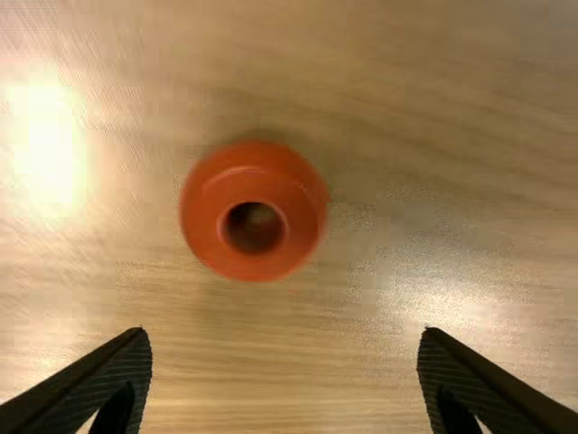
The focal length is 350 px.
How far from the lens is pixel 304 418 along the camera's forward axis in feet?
0.575

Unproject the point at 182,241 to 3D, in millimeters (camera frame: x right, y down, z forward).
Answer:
(-35, 8, 121)

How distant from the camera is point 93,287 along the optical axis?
0.408 feet

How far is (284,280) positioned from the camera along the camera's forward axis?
0.443 feet

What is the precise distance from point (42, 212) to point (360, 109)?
10.5 centimetres

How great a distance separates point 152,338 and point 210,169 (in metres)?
0.080

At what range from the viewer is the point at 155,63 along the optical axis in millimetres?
96

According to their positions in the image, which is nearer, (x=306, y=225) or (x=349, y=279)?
(x=306, y=225)

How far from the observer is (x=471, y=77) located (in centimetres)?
11.0

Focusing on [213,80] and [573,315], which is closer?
[213,80]

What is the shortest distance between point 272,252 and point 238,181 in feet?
0.083

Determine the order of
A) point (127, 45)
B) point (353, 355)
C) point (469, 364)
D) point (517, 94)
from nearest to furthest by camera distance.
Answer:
point (469, 364) → point (127, 45) → point (517, 94) → point (353, 355)

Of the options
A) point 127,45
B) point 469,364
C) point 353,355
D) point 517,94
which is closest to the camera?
point 469,364

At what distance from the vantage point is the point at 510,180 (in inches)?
5.11

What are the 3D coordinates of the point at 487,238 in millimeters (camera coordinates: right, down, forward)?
(82, 8, 141)

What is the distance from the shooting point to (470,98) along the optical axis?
0.113 metres

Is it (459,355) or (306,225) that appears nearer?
(459,355)

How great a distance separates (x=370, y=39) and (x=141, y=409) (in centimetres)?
11.9

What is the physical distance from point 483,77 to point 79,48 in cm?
11.9

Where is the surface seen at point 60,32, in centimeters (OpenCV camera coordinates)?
(-5.7, -4.8, 8.9)

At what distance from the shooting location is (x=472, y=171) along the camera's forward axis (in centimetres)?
12.6

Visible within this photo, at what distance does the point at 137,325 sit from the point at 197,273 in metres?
0.033

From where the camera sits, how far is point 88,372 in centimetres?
6.7
